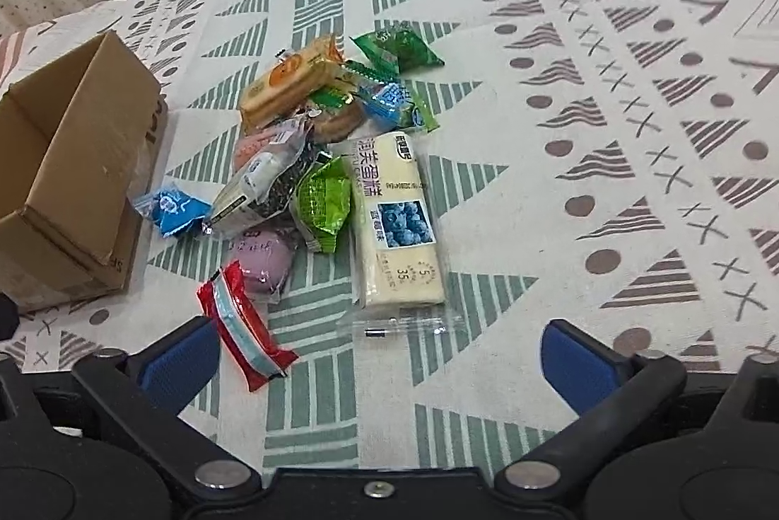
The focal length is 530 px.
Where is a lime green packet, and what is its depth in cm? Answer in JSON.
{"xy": [322, 199], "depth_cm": 29.2}
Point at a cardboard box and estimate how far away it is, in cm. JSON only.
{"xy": [36, 222], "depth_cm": 26.3}
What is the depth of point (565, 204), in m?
0.279
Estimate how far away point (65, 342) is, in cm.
32.0
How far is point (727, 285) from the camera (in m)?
0.205
